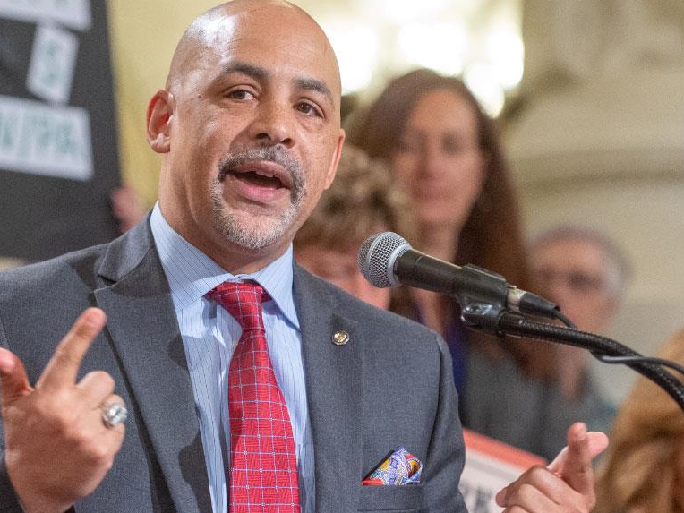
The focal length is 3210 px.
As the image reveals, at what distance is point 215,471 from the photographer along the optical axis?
396 cm

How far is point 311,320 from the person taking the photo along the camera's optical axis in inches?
169

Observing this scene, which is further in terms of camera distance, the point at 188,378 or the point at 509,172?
the point at 509,172

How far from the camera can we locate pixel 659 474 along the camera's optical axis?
673 centimetres

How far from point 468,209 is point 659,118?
10.1 feet

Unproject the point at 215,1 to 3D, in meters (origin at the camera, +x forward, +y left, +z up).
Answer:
(22.83, 0.90, 1.82)

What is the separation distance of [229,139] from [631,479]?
2.77m

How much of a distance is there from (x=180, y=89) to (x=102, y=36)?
99.3 inches

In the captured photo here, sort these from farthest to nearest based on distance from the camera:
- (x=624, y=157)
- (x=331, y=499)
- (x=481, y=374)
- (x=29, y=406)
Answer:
(x=624, y=157) → (x=481, y=374) → (x=331, y=499) → (x=29, y=406)

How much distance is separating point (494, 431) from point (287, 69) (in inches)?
123

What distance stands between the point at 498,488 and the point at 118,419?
292 cm

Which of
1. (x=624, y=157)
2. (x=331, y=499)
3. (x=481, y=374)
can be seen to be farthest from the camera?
(x=624, y=157)

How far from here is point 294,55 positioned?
4.23m

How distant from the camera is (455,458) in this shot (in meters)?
4.42

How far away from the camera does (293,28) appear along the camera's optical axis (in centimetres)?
427

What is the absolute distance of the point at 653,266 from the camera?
34.6 feet

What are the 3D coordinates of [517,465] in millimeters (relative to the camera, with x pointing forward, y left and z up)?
(6258, -343, -407)

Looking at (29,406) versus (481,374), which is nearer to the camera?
(29,406)

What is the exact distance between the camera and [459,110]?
7.64 m

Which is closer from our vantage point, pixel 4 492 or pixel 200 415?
pixel 4 492

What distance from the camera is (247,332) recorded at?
13.6 ft

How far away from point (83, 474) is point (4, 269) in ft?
3.07

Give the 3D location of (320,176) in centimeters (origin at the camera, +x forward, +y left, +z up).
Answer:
(428, 3, 11)
